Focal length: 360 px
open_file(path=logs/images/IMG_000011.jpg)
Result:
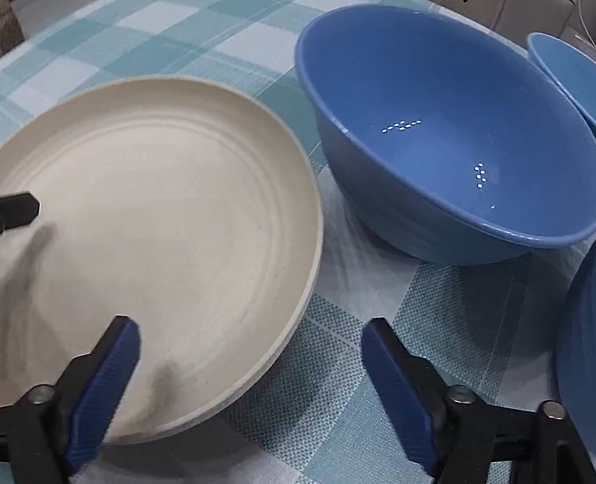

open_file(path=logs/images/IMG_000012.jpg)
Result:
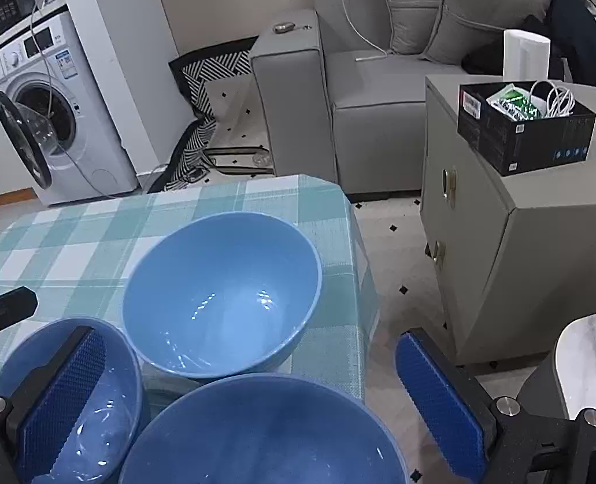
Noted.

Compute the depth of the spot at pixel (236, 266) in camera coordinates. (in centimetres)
34.0

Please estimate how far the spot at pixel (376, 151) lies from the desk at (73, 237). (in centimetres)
79.9

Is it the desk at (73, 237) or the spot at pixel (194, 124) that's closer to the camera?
desk at (73, 237)

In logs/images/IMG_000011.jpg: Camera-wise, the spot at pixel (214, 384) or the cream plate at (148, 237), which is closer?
spot at pixel (214, 384)

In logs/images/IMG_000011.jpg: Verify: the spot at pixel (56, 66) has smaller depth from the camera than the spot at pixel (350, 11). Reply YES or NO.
NO

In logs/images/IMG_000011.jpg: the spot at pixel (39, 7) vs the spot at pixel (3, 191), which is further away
spot at pixel (39, 7)

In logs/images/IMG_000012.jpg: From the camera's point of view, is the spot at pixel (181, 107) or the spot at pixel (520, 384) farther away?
spot at pixel (181, 107)

